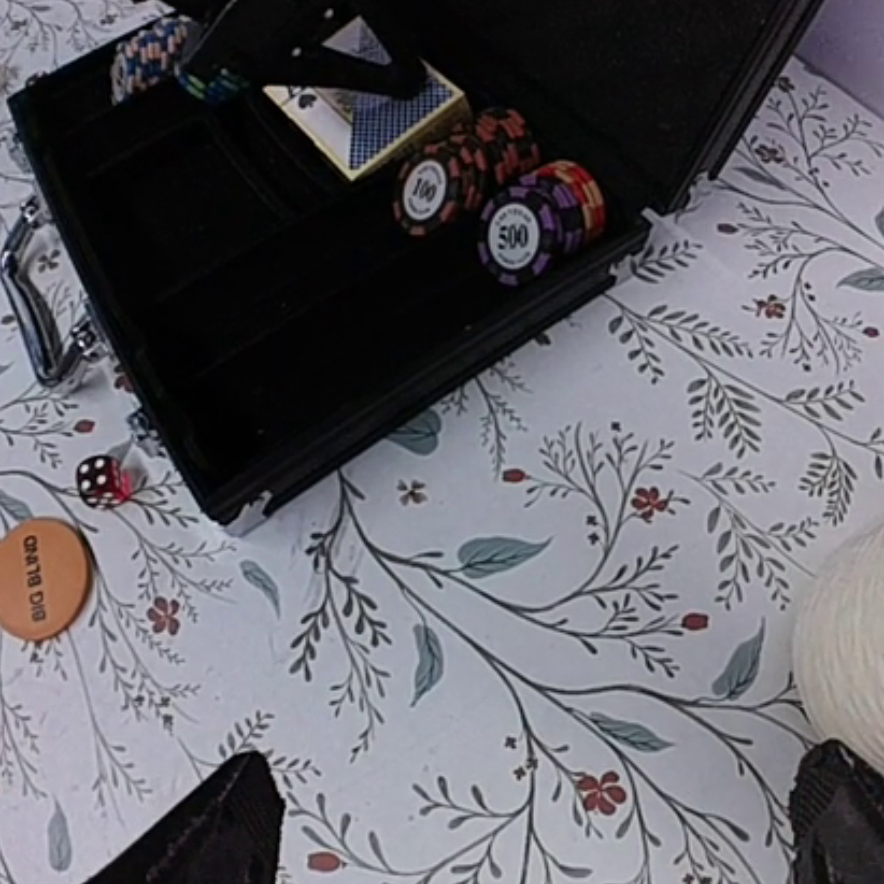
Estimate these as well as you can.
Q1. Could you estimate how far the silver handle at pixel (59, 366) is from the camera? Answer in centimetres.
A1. ~25.7 centimetres

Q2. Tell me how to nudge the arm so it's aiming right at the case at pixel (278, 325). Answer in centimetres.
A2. 9.4 centimetres to the left / 0.6 centimetres up

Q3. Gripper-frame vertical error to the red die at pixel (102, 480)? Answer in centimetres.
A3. 3.6 centimetres down

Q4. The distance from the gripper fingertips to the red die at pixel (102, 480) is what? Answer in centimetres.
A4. ~21.8 centimetres

